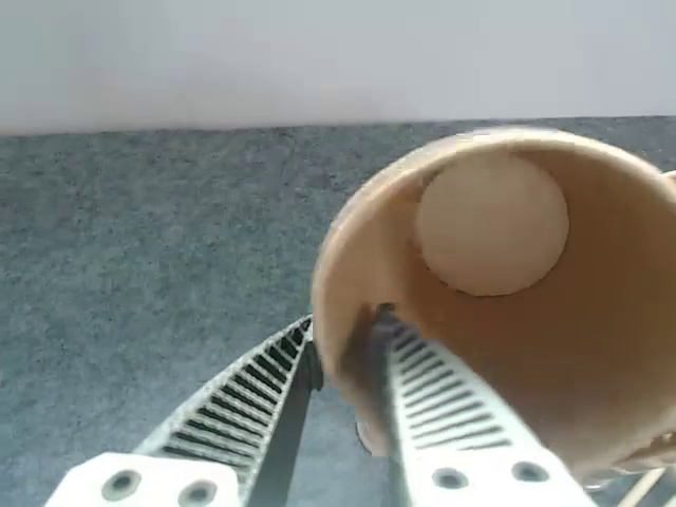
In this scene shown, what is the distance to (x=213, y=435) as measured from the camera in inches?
3.47

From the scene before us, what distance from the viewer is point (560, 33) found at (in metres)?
0.358

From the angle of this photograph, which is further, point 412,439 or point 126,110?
point 126,110

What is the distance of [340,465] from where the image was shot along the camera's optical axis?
0.267 meters

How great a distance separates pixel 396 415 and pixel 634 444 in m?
0.065

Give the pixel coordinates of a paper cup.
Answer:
[498, 286]

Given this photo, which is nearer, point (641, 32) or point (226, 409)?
point (226, 409)

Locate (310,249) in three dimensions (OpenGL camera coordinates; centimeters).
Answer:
(-2.0, 0.2, -34.9)

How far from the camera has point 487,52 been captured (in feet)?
1.214

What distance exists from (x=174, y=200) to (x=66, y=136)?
5.12 inches

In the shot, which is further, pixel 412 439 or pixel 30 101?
pixel 30 101

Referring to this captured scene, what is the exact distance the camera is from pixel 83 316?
12.59 inches

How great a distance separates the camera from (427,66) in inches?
14.94

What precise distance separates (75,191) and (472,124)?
336mm

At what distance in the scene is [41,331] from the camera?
31.3 centimetres

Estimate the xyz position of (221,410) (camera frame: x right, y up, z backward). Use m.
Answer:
(-0.023, -0.031, -0.095)

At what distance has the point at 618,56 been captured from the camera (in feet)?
1.232

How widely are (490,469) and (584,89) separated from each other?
0.412 m
